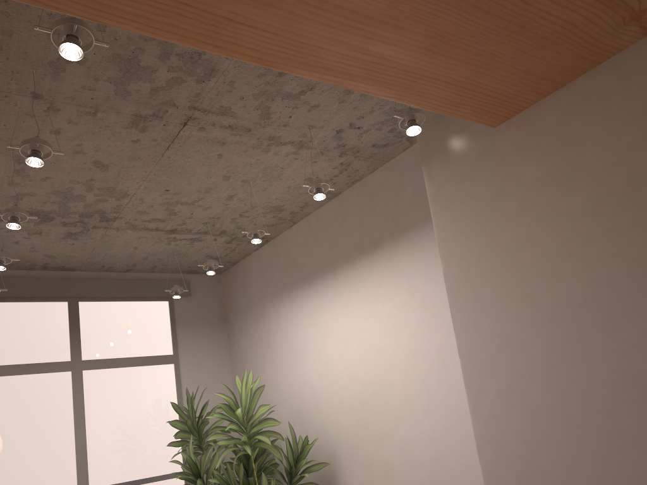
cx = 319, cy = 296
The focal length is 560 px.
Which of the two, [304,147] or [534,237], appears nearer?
[534,237]

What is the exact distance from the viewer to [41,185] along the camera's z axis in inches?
146

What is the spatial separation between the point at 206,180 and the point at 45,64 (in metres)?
1.52

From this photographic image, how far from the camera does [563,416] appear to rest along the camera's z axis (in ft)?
7.25

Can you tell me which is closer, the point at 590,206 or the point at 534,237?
the point at 590,206

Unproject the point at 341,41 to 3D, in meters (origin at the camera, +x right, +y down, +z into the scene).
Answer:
(0.07, -0.80, 1.74)

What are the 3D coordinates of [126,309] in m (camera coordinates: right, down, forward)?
(-2.01, 0.14, 5.81)

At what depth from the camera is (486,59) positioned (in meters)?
1.95

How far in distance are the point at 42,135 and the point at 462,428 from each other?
9.98 feet

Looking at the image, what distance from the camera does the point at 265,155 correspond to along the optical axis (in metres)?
3.73

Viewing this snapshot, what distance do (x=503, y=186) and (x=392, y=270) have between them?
5.54ft

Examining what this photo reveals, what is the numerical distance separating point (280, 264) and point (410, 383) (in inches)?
79.5

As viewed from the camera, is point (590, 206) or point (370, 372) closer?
point (590, 206)

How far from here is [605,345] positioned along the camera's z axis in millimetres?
2070

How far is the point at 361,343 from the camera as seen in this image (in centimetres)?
438

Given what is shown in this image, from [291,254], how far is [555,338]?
3278 millimetres

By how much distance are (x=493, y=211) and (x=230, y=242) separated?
3375mm

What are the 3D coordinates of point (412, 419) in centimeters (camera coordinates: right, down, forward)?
(66, 86, 391)

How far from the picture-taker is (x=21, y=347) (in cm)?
518

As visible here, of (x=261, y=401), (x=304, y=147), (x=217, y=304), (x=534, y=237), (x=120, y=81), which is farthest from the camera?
(x=217, y=304)

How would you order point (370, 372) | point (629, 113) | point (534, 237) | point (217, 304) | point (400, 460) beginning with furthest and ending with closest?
point (217, 304) → point (370, 372) → point (400, 460) → point (534, 237) → point (629, 113)

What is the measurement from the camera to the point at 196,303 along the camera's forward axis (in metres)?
6.27

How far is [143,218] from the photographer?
14.8 ft
